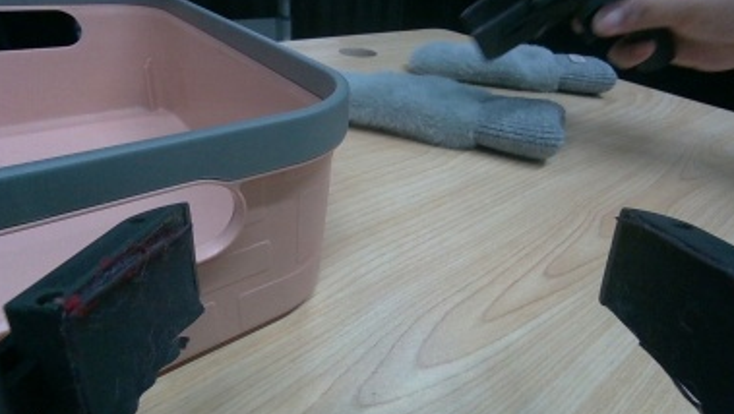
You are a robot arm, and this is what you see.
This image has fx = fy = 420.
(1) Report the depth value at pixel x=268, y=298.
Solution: 15.8 centimeters.
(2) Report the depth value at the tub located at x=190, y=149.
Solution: 10.3 centimeters.
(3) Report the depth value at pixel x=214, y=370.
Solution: 15.0 centimeters.
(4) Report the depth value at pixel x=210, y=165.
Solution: 10.8 centimeters.
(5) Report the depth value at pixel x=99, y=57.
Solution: 29.7 centimeters.
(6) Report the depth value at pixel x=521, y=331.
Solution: 17.7 centimeters.
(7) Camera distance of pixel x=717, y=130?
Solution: 41.2 centimeters.
